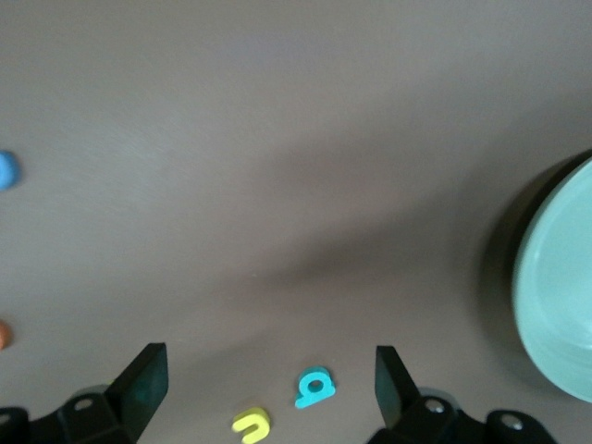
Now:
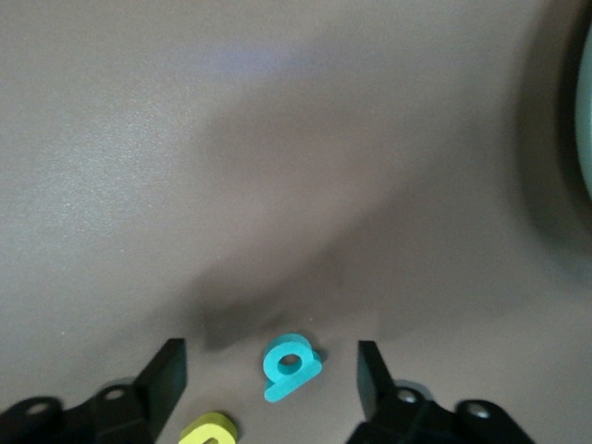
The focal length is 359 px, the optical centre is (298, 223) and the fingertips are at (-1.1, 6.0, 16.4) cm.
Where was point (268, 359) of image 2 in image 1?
[303, 381]
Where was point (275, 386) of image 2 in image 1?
[303, 398]
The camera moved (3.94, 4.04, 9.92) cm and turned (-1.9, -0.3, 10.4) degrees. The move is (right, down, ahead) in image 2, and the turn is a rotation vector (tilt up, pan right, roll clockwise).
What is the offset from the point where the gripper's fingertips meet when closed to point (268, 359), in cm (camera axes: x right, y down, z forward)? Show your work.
In image 1: (303, 381)
Lens distortion: small
Without the rotation = (303, 381) rotated by (1.9, 0.3, -10.4) degrees = (332, 363)
Shift in x = 332 - 268 = 64 px
Pixels from centre = 332 - 298 = 34 px
Depth = (focal length * move right - pixels from centre * move ahead) / shift = (359 * 3.94 - 34 * 9.92) / 64 = (1414.46 - 337.28) / 64 = 1077.18 / 64 = 16.8 cm
Right of the camera = (x - centre x) * depth / focal length = (268 - 298) * 16.8 / 359 = -1.4 cm
Down from the camera = (y - centre y) * depth / focal length = (359 - 223) * 16.8 / 359 = 6.4 cm
Offset = (right, down, depth) - fingertips = (-1.4, 6.4, 16.8) - (-1.1, 6.0, 16.4) = (-0.3, 0.4, 0.4) cm
Between the fingers? yes
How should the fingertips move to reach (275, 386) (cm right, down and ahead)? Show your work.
In image 1: (303, 398)
Lens distortion: small
Without the rotation = (303, 398) rotated by (1.9, 0.3, -10.4) degrees = (335, 380)
Shift in x = 335 - 275 = 60 px
Pixels from centre = 335 - 298 = 37 px
Depth = (focal length * move right - pixels from centre * move ahead) / shift = (359 * 3.94 - 37 * 9.92) / 60 = (1414.46 - 367.04) / 60 = 1047.42 / 60 = 17.5 cm
Right of the camera = (x - centre x) * depth / focal length = (275 - 298) * 17.5 / 359 = -1.1 cm
Down from the camera = (y - centre y) * depth / focal length = (386 - 223) * 17.5 / 359 = 7.9 cm
Offset = (right, down, depth) - fingertips = (-1.1, 7.9, 17.5) - (-1.1, 6.0, 16.4) = (0.0, 1.9, 1.1) cm
Between the fingers? no
